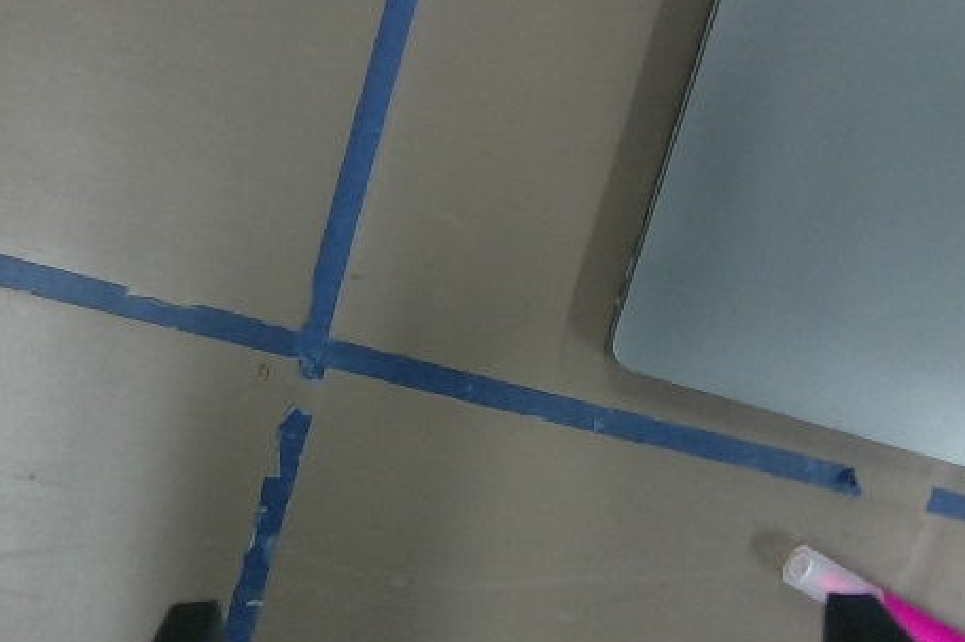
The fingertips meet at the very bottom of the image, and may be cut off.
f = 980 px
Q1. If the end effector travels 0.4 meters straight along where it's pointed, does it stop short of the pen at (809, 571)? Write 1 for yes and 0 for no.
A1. 0

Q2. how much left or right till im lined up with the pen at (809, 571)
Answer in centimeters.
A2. Right by 12.6 centimeters

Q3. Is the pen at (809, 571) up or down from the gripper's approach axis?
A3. Down

